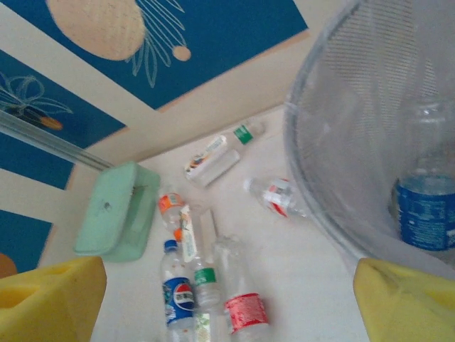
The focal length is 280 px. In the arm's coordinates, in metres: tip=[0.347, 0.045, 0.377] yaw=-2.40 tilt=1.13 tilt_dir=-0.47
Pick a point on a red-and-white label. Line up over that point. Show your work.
Red-and-white label: pixel (245, 310)
Spot straight below the gripper: (405, 323)
Offset right in the picture ≈ -0.199 m
Offset up in the picture ≈ 0.020 m
Picture right, in the arm's axes = (cos(yaw), sin(yaw)) = (cos(-2.40), sin(-2.40)) = (-0.737, -0.675)
Picture up, in the arm's axes = (-sin(yaw), cos(yaw)) = (0.675, -0.737)
Move = offset right × picture right + offset up × picture up = -0.199 × (-0.737, -0.675) + 0.020 × (0.675, -0.737) = (0.160, 0.120) m
Goal = tip + move = (0.347, 0.045) + (0.160, 0.120) = (0.507, 0.165) m
Distance to move = √(0.160² + 0.120²) = 0.200 m
Lined up to begin with (within 0.02 m)? 0.200 ≥ 0.02, so no
